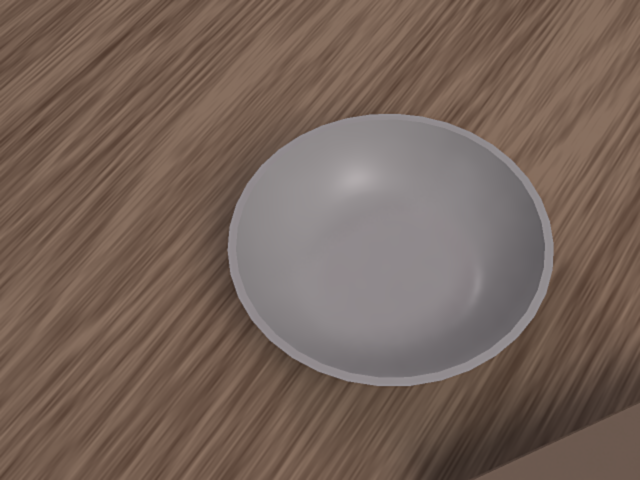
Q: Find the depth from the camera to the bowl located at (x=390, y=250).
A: Approx. 13.0 in
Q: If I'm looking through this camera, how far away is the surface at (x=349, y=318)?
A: Approx. 12.4 in
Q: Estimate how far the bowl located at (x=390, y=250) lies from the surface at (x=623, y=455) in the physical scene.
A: Approx. 4.5 in
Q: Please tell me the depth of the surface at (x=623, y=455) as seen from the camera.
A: Approx. 10.1 in
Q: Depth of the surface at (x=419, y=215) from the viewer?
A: Approx. 13.3 in
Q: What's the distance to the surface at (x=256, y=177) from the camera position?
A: Approx. 12.6 in
